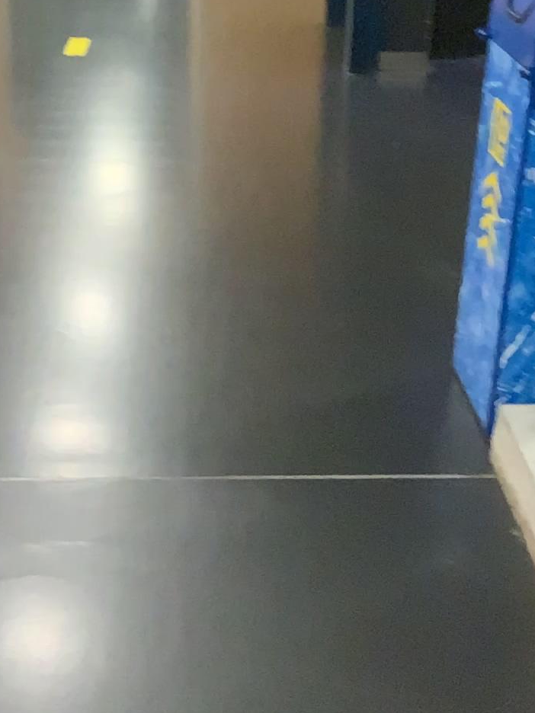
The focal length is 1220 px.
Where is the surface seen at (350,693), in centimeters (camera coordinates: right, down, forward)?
(14, 57, 206)

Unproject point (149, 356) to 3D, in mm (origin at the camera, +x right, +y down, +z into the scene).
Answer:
(-306, 1, 3167)

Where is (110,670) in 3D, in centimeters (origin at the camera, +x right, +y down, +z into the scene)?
(-27, 54, 209)

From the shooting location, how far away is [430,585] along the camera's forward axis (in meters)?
2.34

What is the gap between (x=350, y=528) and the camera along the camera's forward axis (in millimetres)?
2506

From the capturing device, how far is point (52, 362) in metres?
3.12

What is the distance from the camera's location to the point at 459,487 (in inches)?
104

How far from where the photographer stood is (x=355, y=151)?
16.1 ft

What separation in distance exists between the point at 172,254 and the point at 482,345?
4.42ft

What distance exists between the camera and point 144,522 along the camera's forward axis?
250 centimetres

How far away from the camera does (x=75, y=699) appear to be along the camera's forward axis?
202 centimetres

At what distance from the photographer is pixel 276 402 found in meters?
2.96

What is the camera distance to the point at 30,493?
258 centimetres
